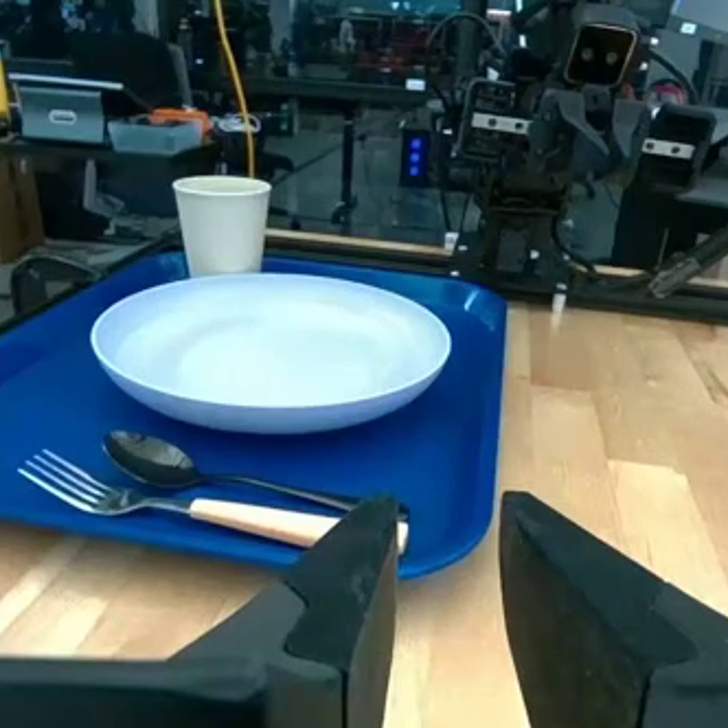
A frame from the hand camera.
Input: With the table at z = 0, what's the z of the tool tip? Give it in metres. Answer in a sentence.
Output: I'd estimate 0.167 metres.
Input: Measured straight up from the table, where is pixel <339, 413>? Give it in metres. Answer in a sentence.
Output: It's 0.029 metres up.
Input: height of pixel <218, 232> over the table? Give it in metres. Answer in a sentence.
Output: It's 0.065 metres up.
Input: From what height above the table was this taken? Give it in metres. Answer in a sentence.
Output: It's 0.235 metres up.
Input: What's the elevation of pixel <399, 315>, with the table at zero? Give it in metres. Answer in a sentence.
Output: It's 0.032 metres up.
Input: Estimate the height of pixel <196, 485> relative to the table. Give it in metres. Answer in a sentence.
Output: It's 0.000 metres up.
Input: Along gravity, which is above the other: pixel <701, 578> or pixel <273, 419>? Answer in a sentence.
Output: Pixel <273, 419> is higher.
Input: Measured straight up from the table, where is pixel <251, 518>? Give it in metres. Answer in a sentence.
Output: It's 0.015 metres up.
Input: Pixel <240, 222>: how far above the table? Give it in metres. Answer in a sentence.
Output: It's 0.075 metres up.
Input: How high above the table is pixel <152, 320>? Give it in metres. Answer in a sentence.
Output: It's 0.026 metres up.
